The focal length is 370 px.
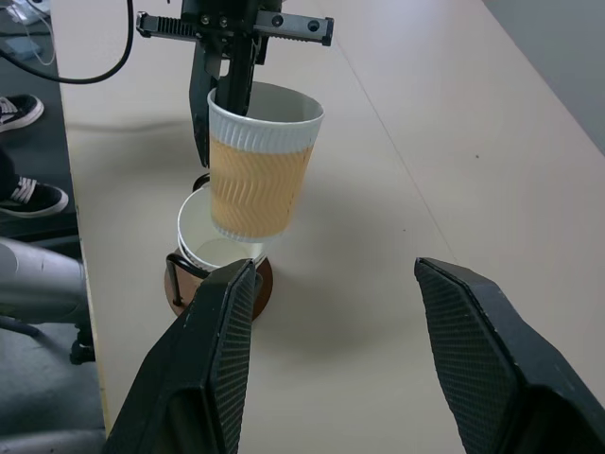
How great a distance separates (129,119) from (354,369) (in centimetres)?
37.4

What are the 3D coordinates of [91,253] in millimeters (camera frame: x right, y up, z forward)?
(-198, -26, 358)

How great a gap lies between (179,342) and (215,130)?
0.161 m

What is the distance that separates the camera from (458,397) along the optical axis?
0.254 ft

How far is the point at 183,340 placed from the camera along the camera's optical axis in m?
0.067

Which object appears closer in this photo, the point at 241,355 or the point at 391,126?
the point at 241,355

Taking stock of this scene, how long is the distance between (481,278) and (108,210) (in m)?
0.382

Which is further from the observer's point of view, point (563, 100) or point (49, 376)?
point (49, 376)

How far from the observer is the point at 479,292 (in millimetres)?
75

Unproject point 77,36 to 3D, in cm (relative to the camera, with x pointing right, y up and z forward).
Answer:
(-27.9, 24.3, 46.9)

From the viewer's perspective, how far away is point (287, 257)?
39.8cm

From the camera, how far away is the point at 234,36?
20.6 cm

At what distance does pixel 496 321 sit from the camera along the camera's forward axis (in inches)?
2.68

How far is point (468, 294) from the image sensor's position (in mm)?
76

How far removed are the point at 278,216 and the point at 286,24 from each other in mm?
112

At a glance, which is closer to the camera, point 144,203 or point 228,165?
point 228,165

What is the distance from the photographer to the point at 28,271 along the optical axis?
1.507ft
